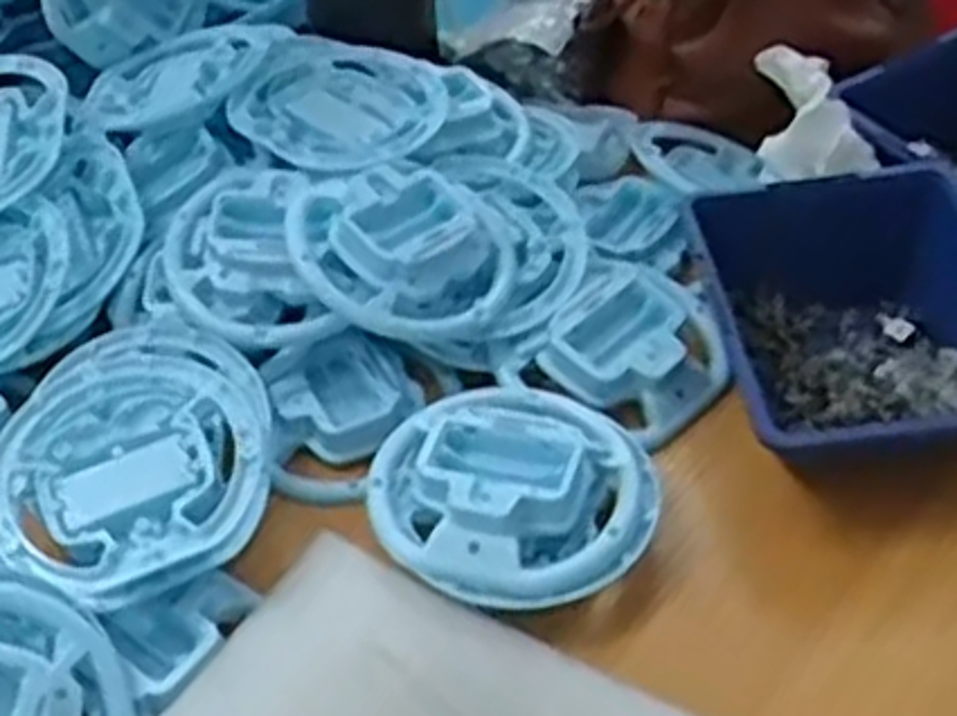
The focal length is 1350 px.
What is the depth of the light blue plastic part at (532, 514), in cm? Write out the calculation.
Edge pixels: (365, 500), (662, 500)
True span ≈ 11.6 cm
Span in pixels = 662 − 365 = 297 px
Distance = focal length × true span ÷ span in pixels = 1350 × 11.6 ÷ 297 = 52.7 cm
